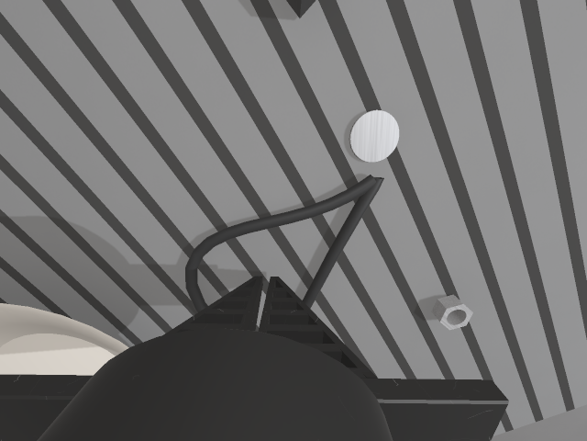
Input: Pick the nearer of the nut at column 456, row 316 and the coin at column 374, row 136.
[A] the nut
[B] the coin
Output: B
Input: Give the range difference of the point at column 140, row 232 relative to the point at column 96, row 84.
[A] 0.04m
[B] 0.01m
[C] 0.02m
Output: C
Input: How far back from the lens is the point at column 507, row 33?
[A] 0.09m
[B] 0.03m
[C] 0.01m
[D] 0.05m
Output: A
Input: Tell me which of the point at column 309, row 77 and the point at column 336, row 224 sits nearer to the lens.
[A] the point at column 309, row 77
[B] the point at column 336, row 224
Output: A
Input: From the camera, how far is the point at column 580, row 247?
[A] 0.08m
[B] 0.12m
Output: B
